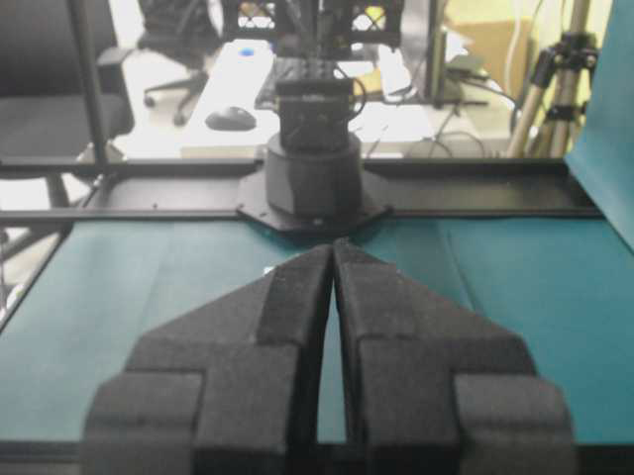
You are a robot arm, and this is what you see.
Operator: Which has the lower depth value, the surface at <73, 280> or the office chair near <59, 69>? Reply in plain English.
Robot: Comparing the surface at <73, 280> with the office chair near <59, 69>, the nearer to the camera is the surface at <73, 280>.
